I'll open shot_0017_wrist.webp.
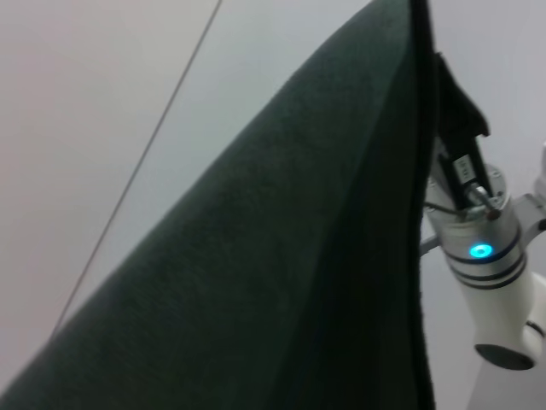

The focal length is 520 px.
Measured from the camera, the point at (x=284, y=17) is 74.2 cm away.
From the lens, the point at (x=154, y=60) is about 60.1 cm away.
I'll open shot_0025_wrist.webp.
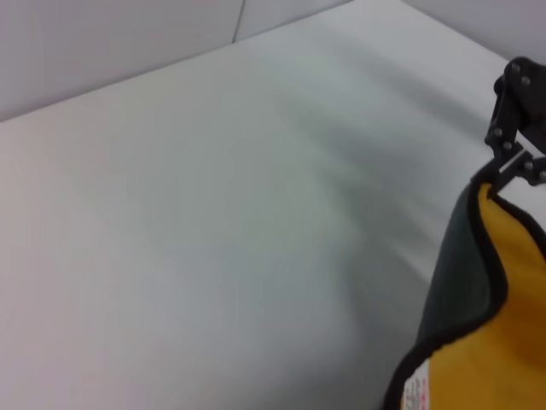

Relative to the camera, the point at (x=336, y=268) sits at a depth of 34.6 cm.
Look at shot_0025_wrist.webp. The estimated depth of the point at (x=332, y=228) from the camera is 37.2 cm.
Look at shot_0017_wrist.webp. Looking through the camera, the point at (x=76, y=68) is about 54.1 cm away.
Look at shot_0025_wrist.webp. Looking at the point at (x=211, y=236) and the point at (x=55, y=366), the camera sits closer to the point at (x=55, y=366).
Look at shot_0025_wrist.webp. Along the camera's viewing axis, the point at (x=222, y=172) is 38.1 cm out.
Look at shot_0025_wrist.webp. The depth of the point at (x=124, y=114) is 39.9 cm.
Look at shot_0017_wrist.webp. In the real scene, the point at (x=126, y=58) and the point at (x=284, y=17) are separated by 26.6 cm, point to point.
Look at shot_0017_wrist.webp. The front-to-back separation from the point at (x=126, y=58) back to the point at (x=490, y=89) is 27.6 cm.
